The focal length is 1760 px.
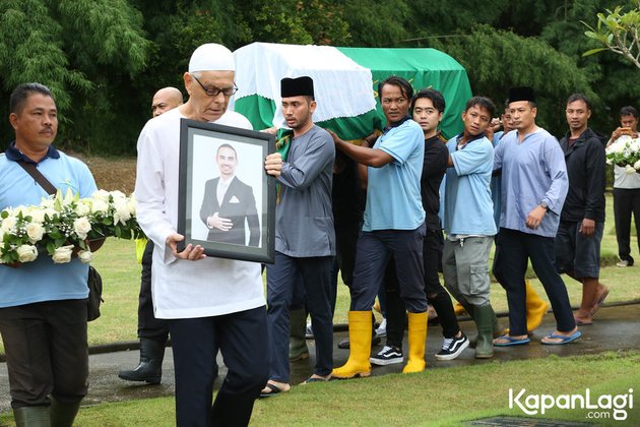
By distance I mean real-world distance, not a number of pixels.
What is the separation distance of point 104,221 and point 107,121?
39893 millimetres

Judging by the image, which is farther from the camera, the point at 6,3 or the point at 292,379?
the point at 6,3

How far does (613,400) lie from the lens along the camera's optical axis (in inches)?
422

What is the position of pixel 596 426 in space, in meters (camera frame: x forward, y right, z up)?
(9.82, 1.55, -1.19)

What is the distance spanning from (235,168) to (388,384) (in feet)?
15.3

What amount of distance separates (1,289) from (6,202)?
50 centimetres

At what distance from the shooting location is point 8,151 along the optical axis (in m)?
9.54

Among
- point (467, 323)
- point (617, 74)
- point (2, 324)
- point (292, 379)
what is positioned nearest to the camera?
point (2, 324)

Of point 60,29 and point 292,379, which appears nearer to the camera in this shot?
point 292,379

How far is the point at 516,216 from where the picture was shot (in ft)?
48.2

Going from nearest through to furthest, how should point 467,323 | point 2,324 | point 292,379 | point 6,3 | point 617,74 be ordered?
point 2,324, point 292,379, point 467,323, point 6,3, point 617,74

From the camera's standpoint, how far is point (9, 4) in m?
38.1

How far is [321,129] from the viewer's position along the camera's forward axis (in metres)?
12.2

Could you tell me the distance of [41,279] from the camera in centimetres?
927

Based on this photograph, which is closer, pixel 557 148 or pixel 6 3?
pixel 557 148

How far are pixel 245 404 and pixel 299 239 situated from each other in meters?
3.97

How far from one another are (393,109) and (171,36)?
31655mm

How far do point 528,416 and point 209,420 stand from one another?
283 cm

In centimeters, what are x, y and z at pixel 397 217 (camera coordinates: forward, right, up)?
(1308, 58, -3)

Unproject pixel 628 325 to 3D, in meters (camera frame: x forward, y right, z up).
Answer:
(16.83, 2.95, -1.07)

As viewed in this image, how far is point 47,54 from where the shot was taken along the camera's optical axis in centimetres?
3757

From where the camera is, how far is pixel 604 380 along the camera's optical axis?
12.3 meters

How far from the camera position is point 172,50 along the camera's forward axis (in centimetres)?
4521
